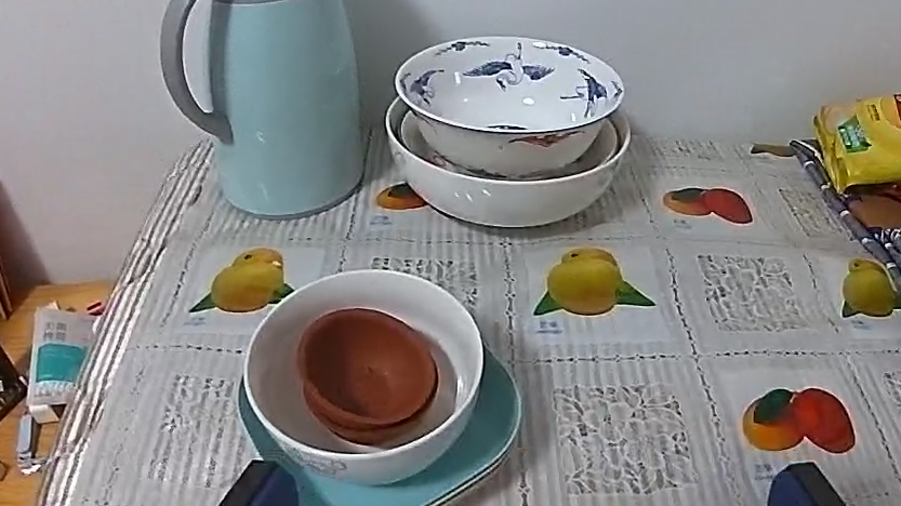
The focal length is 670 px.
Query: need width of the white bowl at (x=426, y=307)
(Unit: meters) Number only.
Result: 0.121
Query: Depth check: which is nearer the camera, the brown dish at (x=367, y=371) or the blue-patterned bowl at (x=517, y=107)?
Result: brown dish
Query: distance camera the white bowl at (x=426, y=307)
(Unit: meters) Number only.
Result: 0.361
